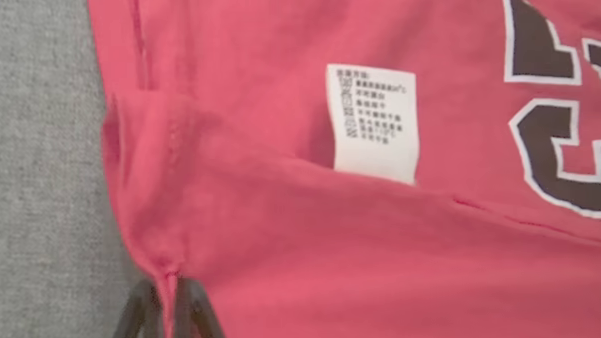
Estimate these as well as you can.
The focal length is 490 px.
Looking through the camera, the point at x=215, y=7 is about 158 mm away.
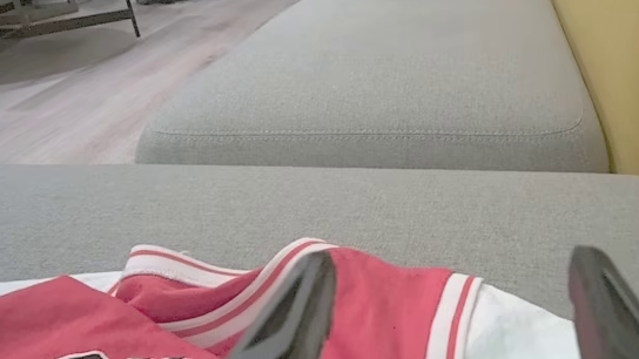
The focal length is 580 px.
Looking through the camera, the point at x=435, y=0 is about 1046 mm away.
